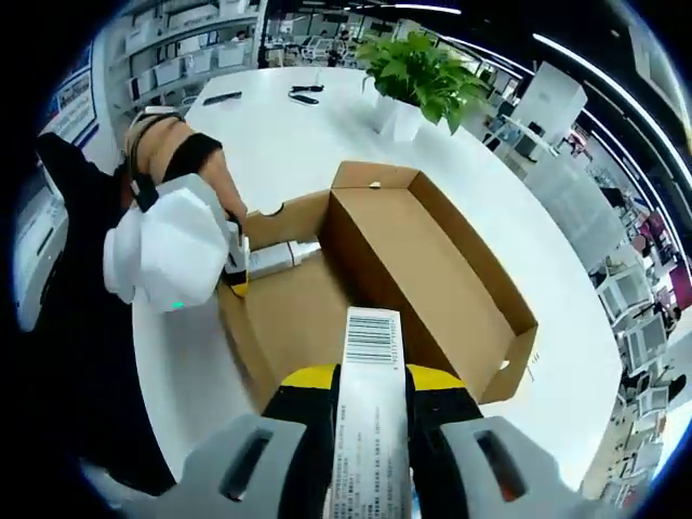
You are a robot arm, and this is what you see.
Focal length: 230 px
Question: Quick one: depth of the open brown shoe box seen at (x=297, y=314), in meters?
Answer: The camera is 0.269 m from the open brown shoe box seen at (x=297, y=314).

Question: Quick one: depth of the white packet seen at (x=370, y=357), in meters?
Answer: The camera is 0.102 m from the white packet seen at (x=370, y=357).

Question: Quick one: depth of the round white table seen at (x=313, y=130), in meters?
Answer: The camera is 0.519 m from the round white table seen at (x=313, y=130).

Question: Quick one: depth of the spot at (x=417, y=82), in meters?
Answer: The camera is 0.397 m from the spot at (x=417, y=82).

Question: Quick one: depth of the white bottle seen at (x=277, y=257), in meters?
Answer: The camera is 0.272 m from the white bottle seen at (x=277, y=257).

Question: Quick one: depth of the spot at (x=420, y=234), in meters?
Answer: The camera is 0.288 m from the spot at (x=420, y=234).

